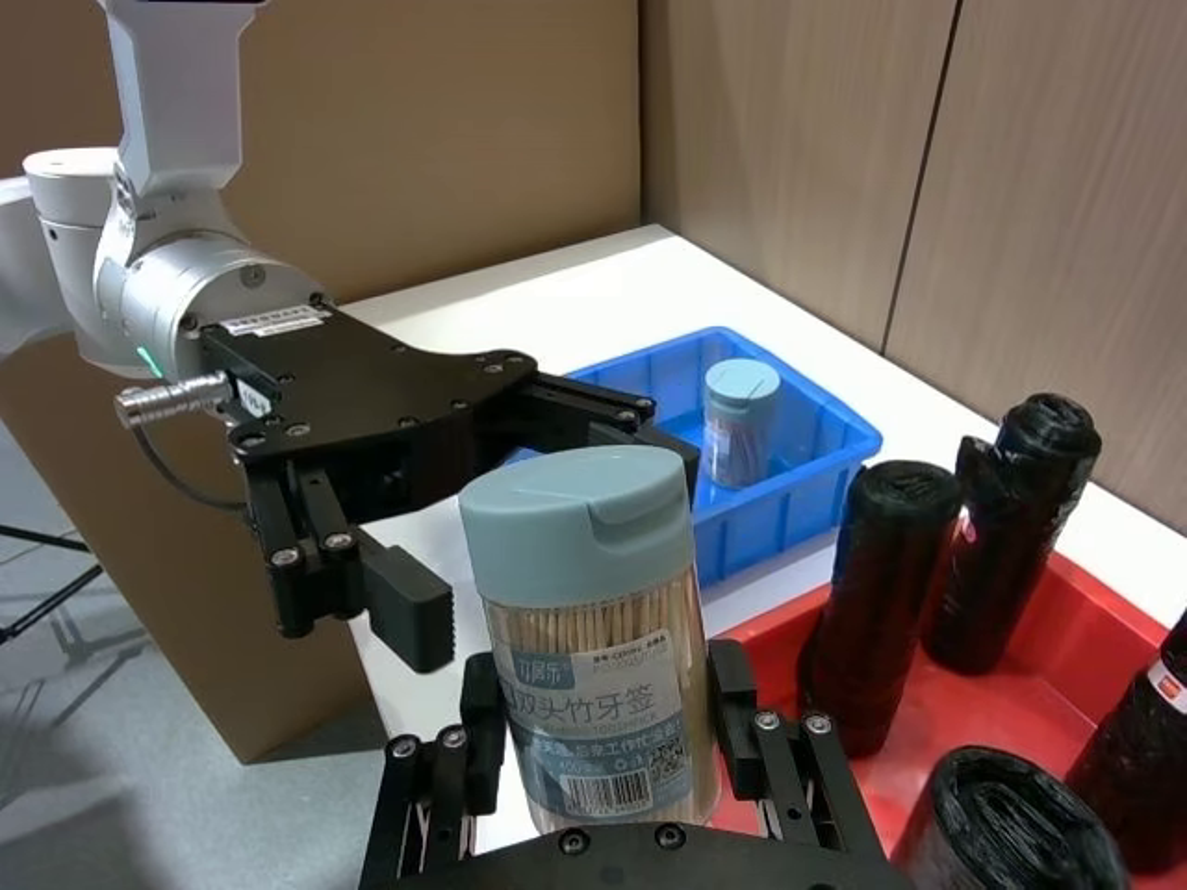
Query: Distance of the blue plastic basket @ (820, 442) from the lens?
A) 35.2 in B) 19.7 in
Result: B
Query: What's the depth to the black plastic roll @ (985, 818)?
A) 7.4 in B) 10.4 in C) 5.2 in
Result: A
